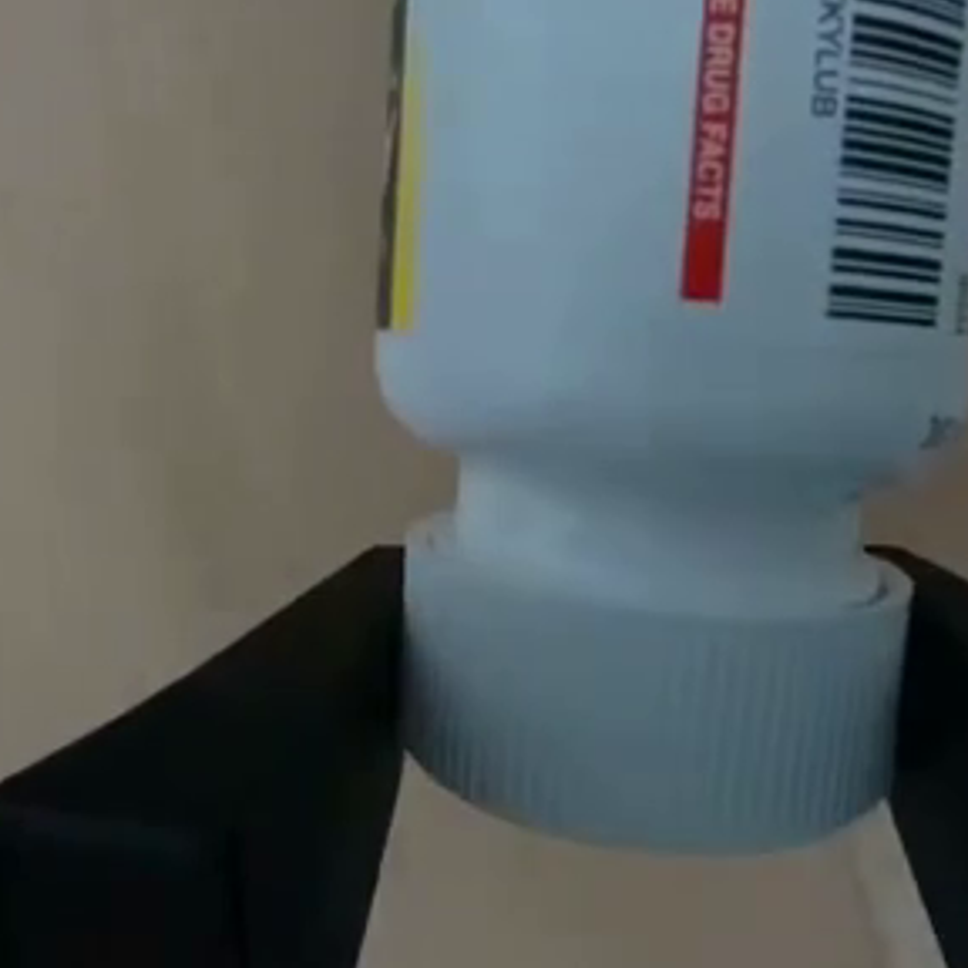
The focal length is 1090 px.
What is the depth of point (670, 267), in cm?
7.5
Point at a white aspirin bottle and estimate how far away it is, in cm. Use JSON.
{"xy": [700, 1], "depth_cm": 7.4}
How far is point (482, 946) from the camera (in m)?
0.141
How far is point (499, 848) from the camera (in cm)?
13.9
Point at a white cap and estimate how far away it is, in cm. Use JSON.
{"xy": [643, 727], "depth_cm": 8.0}
